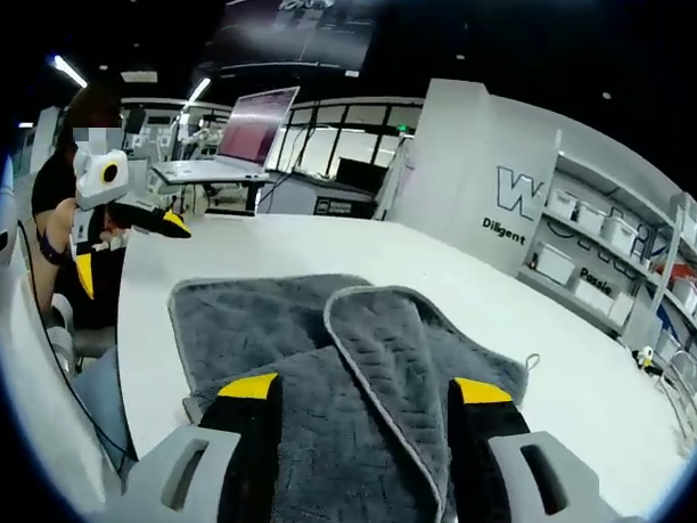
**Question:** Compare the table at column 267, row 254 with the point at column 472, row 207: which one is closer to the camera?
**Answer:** The table at column 267, row 254.

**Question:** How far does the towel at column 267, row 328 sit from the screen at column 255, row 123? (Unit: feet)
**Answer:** 1.9ft.

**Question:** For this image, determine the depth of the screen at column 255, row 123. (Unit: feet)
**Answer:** 1.8ft.

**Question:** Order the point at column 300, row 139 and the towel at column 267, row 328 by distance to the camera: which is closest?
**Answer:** The towel at column 267, row 328.

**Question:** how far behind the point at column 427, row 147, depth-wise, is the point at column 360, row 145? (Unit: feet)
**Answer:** 5.0ft.

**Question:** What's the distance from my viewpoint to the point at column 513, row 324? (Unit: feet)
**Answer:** 1.4ft.

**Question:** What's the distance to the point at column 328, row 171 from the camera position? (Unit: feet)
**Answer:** 15.3ft.

